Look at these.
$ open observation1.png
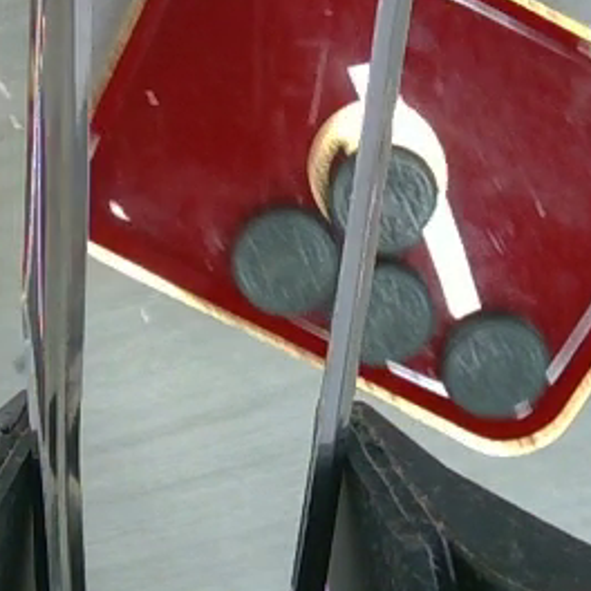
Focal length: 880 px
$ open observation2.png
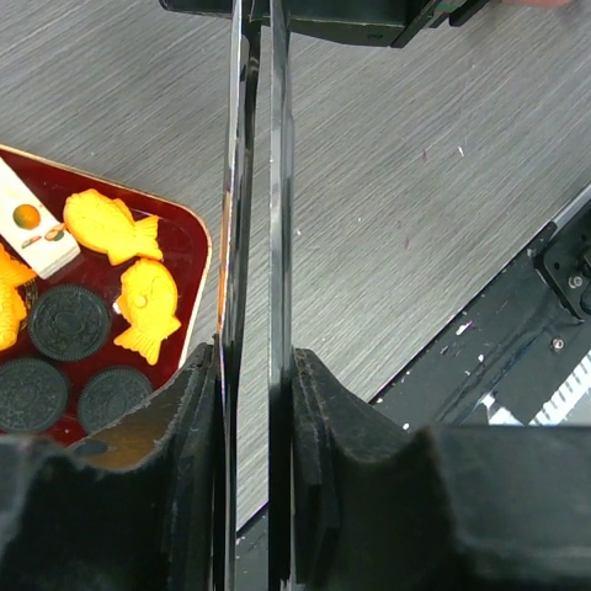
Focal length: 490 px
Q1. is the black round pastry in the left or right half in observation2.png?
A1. left

